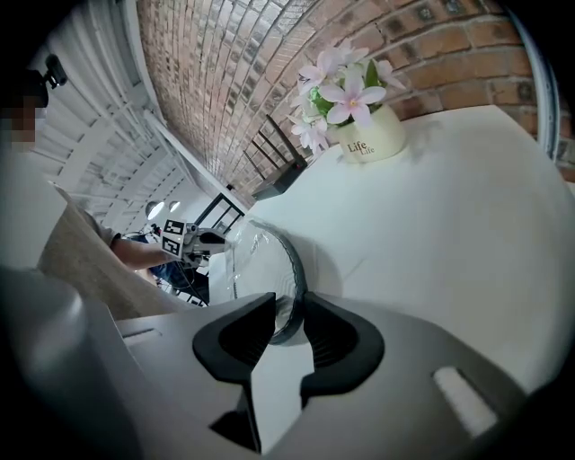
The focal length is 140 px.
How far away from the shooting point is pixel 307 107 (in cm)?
17.7

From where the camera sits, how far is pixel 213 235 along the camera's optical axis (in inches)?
15.12

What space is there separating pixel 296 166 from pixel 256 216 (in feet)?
0.740

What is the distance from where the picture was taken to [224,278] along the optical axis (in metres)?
0.301

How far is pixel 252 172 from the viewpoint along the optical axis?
1053 mm

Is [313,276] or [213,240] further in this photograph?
[213,240]

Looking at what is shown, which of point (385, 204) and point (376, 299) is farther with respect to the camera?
point (385, 204)

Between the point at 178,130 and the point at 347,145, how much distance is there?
2.155 m

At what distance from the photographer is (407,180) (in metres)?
0.139

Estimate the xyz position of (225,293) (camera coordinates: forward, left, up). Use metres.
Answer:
(0.229, 0.124, -0.134)

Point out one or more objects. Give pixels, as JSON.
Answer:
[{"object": "flowers", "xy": [346, 94]}]

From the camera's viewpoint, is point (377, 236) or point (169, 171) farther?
point (169, 171)

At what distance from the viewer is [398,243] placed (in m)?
0.105

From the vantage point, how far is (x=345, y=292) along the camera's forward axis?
11.2cm

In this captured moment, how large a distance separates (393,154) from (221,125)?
0.993 meters

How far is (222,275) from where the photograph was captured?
1.060ft

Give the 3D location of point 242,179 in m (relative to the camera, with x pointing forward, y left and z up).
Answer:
(1.326, 0.493, 0.467)

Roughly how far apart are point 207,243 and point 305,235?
0.996 ft
